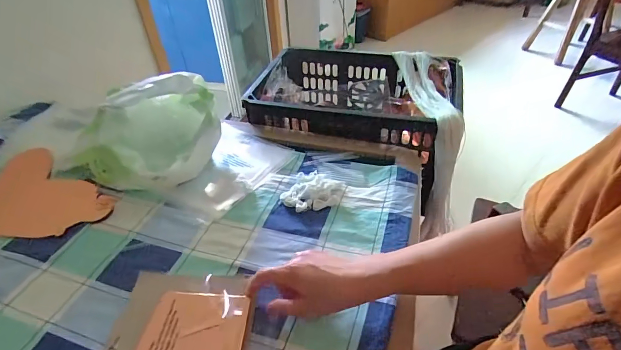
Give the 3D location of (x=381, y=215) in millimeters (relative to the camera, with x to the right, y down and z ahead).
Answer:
(106, 61, 528)

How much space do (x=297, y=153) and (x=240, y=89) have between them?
1887 mm

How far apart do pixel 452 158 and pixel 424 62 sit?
28.2cm

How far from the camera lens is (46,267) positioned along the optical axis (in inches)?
19.07

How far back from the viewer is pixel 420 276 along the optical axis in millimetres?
383

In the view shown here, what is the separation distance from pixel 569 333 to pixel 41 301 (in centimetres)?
55.5

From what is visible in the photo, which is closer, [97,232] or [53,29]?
[97,232]

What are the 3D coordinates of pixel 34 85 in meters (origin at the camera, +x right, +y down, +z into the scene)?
(-1.053, -0.340, 1.338)

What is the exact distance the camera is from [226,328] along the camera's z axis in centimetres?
39.3

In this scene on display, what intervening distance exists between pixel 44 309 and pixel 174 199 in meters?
0.215

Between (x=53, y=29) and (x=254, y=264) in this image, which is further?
(x=53, y=29)

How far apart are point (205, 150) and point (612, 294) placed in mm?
570

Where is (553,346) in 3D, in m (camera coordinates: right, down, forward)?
(0.161, 0.113, 0.233)

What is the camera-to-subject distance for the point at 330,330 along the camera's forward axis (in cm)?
40.0

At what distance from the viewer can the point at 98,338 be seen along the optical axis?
0.405 meters

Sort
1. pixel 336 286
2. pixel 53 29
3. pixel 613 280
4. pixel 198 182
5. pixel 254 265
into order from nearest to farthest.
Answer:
pixel 613 280
pixel 336 286
pixel 254 265
pixel 198 182
pixel 53 29

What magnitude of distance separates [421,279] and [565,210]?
152mm

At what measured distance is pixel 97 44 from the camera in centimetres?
133.1

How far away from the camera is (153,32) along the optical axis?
1.430m

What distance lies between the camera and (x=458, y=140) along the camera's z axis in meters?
0.663

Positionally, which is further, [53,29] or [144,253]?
[53,29]

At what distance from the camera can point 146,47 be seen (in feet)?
4.733

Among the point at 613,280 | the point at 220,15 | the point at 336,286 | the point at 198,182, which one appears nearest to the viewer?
the point at 613,280
